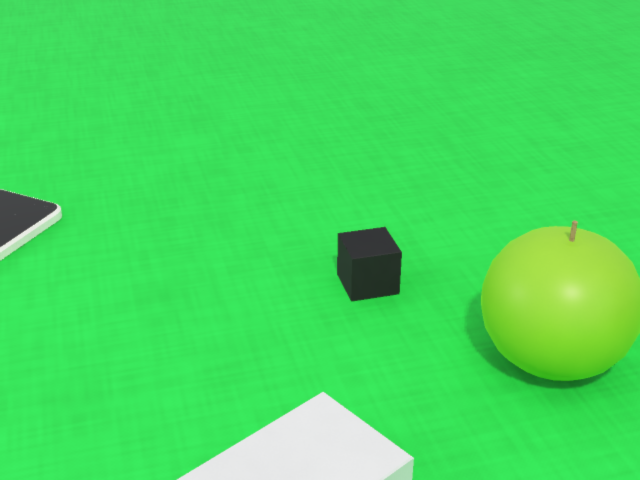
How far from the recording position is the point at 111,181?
0.633 meters

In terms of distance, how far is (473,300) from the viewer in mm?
508

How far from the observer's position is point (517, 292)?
0.417m

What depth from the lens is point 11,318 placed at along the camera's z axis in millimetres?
492

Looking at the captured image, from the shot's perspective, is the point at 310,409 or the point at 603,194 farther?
the point at 603,194

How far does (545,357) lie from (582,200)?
224mm

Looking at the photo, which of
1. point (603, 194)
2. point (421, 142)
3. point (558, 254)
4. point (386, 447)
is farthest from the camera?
point (421, 142)

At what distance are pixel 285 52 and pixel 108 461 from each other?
0.550 meters

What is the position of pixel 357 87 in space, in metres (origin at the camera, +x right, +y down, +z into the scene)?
(0.033, -0.135, 0.789)

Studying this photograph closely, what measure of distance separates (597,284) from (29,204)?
369 mm

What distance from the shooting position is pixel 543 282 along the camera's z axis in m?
0.411

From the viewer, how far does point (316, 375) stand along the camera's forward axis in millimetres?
451

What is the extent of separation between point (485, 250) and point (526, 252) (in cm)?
12.9

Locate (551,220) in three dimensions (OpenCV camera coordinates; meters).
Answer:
(0.153, -0.013, 0.587)

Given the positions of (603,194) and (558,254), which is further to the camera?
(603,194)

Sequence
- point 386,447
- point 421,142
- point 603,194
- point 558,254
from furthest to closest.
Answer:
1. point 421,142
2. point 603,194
3. point 558,254
4. point 386,447

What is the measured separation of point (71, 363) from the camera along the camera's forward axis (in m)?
0.459

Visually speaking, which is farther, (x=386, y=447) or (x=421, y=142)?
(x=421, y=142)

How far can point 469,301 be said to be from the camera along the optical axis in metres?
0.507

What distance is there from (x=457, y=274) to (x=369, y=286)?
61 mm

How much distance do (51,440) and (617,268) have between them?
27.5 centimetres

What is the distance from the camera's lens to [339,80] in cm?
80.4

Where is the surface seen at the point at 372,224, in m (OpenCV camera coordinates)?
(0.034, -0.010, 0.582)
